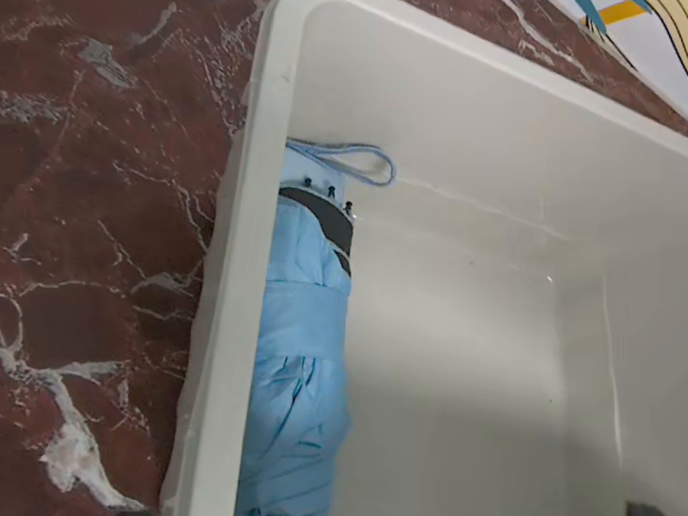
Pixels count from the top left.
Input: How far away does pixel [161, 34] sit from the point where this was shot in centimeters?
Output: 36.1 cm
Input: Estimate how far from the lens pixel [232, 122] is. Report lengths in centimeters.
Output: 36.9 cm
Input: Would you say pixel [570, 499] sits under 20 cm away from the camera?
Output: no
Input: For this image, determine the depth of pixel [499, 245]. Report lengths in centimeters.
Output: 41.6 cm
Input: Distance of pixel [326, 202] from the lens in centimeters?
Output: 31.7 cm
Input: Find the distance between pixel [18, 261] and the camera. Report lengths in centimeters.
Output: 30.4 cm
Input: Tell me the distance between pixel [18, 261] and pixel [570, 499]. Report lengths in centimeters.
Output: 33.0 cm
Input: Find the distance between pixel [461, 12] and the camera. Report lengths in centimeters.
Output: 48.3 cm
